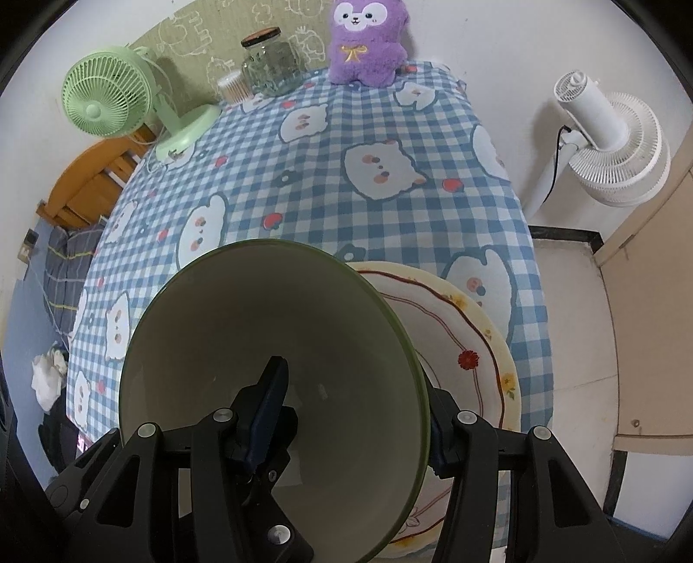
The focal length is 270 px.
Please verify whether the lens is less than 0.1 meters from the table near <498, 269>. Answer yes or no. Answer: No.
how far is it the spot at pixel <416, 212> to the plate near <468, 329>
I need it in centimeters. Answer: Around 13.5 centimeters.
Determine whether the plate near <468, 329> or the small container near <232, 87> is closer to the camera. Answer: The plate is closest.
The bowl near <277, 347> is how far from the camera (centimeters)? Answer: 12.3 centimeters.
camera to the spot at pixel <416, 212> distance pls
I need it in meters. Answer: Depth: 0.237 meters.
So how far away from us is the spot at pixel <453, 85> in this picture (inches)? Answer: Looks like 12.3 inches.
